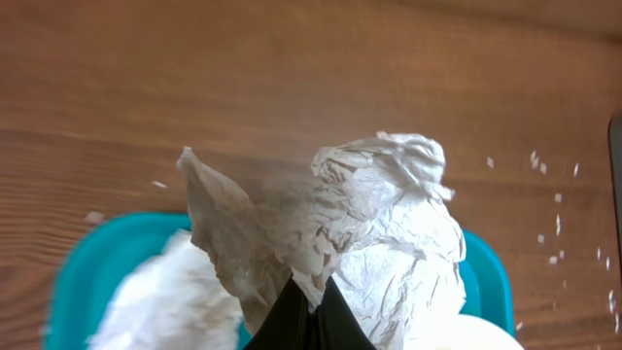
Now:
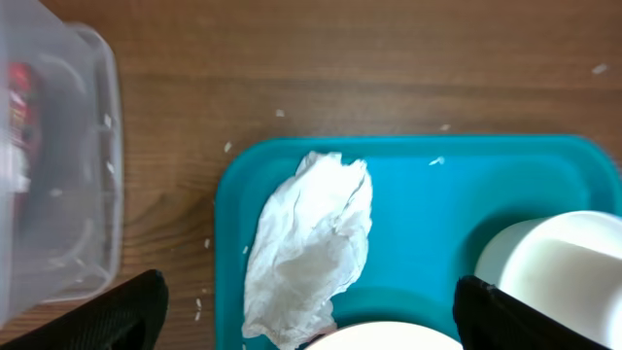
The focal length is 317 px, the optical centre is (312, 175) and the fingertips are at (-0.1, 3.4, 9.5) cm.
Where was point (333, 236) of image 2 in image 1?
[191, 328]
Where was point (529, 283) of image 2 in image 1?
out of view
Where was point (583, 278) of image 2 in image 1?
out of view
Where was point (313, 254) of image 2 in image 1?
[168, 346]
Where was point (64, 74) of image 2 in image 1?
out of view
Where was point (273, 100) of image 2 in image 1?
[156, 169]
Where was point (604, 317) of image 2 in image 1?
out of view
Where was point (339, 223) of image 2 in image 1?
[202, 312]
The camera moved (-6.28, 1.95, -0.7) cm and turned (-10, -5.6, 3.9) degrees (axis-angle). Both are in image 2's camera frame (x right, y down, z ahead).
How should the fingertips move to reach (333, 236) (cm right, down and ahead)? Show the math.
Match in image 1: (191, 328)
Lens distortion: small
Without the rotation = (191, 328) rotated by (10, 5.6, -3.9) degrees = (240, 267)
Shift in x = 240 − 333 = -93 px
Pixels from centre = 240 − 312 = -72 px
Depth = (focal length × move right − pixels from centre × move ahead) ÷ shift = (317 × (-6.28) − (-72) × (-0.7)) ÷ (-93) = (-1990.76 − 50.4) ÷ (-93) = -2041.16 ÷ (-93) = 21.9 cm
Right of the camera = (x − centre x) × depth ÷ focal length = (333 − 312) × 21.9 ÷ 317 = 1.5 cm
Down from the camera = (y − centre y) × depth ÷ focal length = (236 − 175) × 21.9 ÷ 317 = 4.2 cm
From the fingertips = (right, down, depth) − fingertips = (1.5, 4.2, 21.9) − (-0.1, 3.4, 9.5) = (1.6, 0.8, 12.4) cm
Is that point where the fingertips would close? no
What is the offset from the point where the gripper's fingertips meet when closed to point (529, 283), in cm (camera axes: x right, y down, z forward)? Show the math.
Match in image 1: out of view, so can't triangulate
Depth by eye ≈ 18.7 cm
Right of the camera ≈ 13.0 cm
Down from the camera ≈ 6.4 cm
From the fingertips = (right, down, depth) − fingertips = (13.0, 6.4, 18.7) − (-0.1, 3.4, 9.5) = (13.1, 3.0, 9.2) cm
Is that point where the fingertips would close? no
